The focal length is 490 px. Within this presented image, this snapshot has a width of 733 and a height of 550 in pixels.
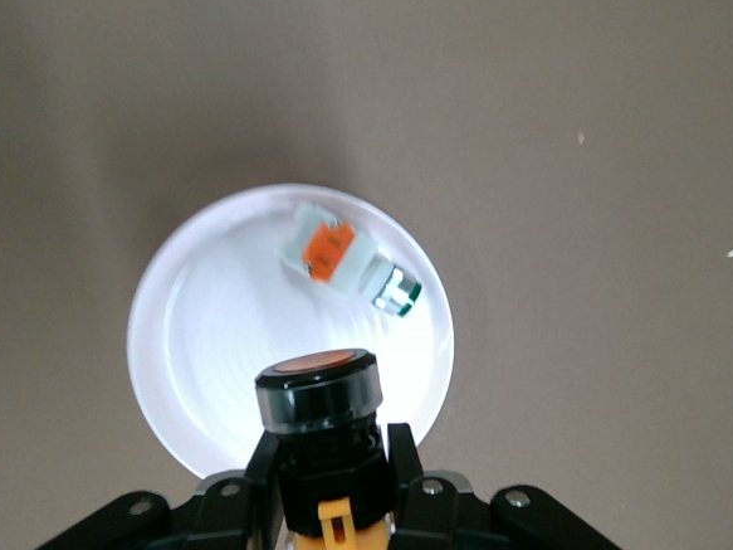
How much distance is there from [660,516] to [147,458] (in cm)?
33.4

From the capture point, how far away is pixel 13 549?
292 mm

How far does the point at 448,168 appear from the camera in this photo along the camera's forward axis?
293mm

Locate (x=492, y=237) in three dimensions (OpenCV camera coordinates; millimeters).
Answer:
(77, -23, 299)

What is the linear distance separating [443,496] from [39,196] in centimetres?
27.9

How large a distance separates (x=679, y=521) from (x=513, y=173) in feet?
0.852

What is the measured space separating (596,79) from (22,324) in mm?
373

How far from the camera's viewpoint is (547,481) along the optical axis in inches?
12.37

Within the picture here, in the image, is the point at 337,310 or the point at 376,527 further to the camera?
the point at 337,310

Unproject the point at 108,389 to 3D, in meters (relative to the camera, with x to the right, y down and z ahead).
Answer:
(-0.153, 0.068, 0.289)

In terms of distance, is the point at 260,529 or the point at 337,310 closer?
the point at 260,529

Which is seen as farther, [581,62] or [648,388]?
[648,388]

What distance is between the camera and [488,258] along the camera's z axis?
300 millimetres

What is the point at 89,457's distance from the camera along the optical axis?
291mm

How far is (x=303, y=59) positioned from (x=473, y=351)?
0.203 metres

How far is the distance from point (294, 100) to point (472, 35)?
113mm

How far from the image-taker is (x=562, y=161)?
0.977 ft

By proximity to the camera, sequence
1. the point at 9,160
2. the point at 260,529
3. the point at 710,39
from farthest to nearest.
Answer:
the point at 710,39, the point at 9,160, the point at 260,529

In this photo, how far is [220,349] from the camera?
0.953ft

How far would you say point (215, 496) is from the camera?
0.115 metres

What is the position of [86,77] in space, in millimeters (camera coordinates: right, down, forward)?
(-159, -112, 273)

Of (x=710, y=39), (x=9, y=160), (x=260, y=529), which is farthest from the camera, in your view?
(x=710, y=39)

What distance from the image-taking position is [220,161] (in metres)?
0.283
